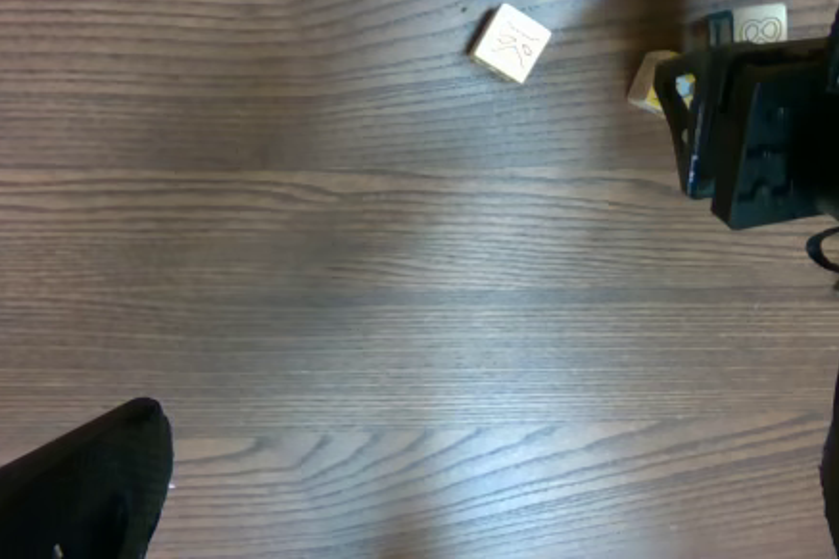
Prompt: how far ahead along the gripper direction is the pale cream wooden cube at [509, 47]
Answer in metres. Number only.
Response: 0.249

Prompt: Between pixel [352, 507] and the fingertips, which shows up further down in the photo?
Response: pixel [352, 507]

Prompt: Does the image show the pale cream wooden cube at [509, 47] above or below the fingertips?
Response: above

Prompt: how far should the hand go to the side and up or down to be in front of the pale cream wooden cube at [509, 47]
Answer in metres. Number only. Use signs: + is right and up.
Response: (0.011, 0.009)

